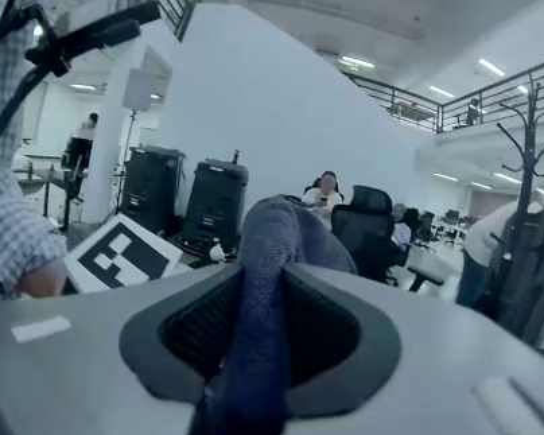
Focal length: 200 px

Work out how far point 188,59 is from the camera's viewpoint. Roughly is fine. 2.1m
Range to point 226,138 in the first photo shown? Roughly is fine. 2.3m
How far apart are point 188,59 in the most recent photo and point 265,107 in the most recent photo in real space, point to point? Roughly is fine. 1.3m
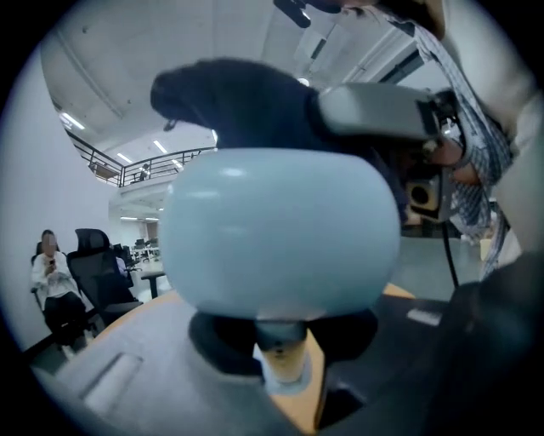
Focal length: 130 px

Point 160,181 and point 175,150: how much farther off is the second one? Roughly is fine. 1.8m
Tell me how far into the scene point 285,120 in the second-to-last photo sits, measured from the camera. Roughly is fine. 2.3m
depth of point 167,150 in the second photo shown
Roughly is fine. 4.3m
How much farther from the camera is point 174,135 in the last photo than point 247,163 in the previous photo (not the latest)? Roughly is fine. 1.2m
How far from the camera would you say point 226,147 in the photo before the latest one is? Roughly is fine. 2.4m
